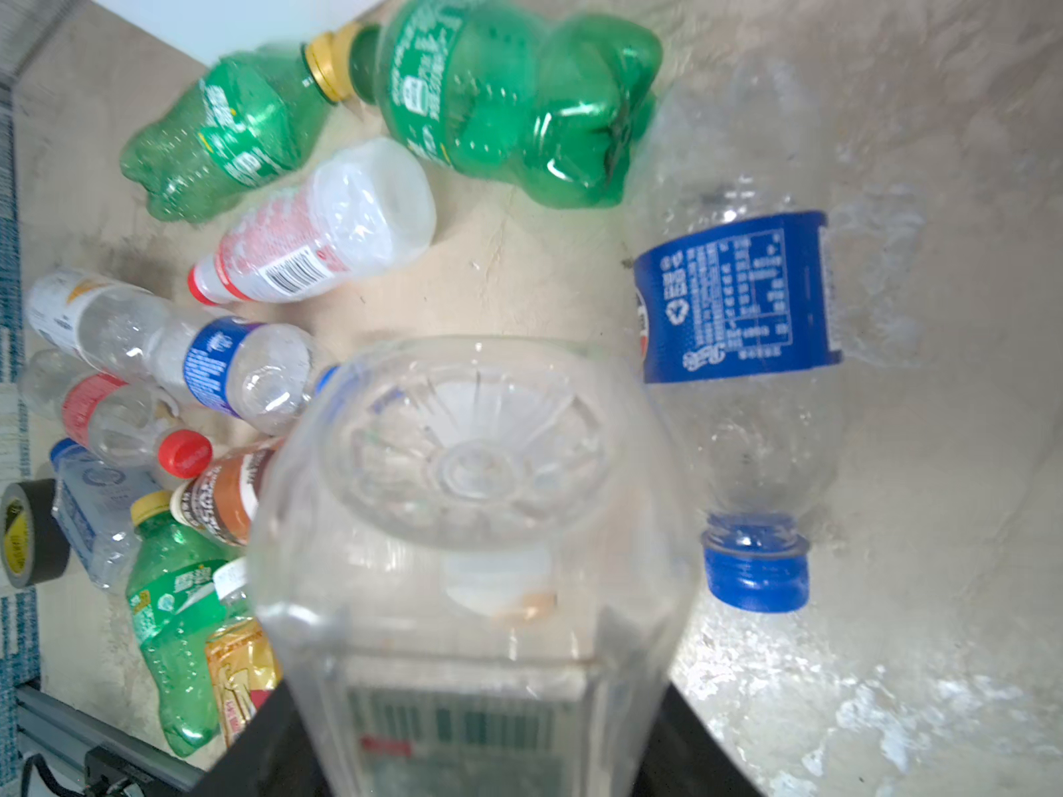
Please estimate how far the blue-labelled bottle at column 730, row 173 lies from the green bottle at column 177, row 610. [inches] approx 14.1 inches
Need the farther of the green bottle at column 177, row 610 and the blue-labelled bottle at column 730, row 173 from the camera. The green bottle is deeper.
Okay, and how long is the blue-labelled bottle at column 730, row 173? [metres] Roughly 0.147 metres.
